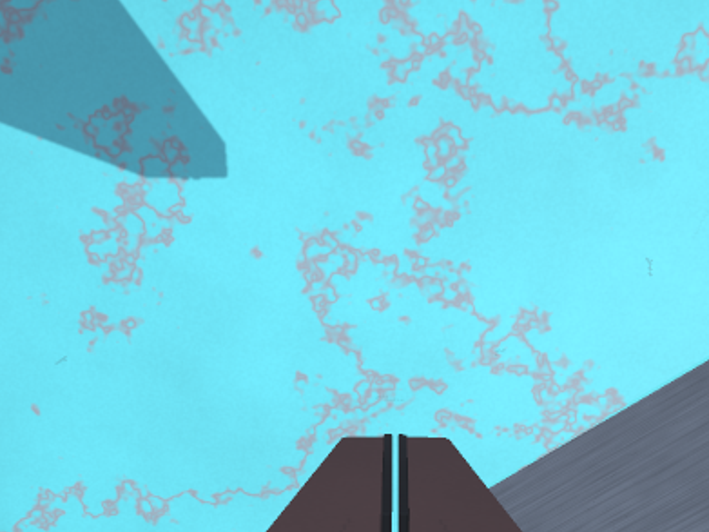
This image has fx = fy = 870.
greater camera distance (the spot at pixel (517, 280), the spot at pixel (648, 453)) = spot at pixel (648, 453)
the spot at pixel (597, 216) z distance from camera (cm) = 16
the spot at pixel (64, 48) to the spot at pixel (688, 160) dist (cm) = 11
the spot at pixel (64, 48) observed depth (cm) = 16
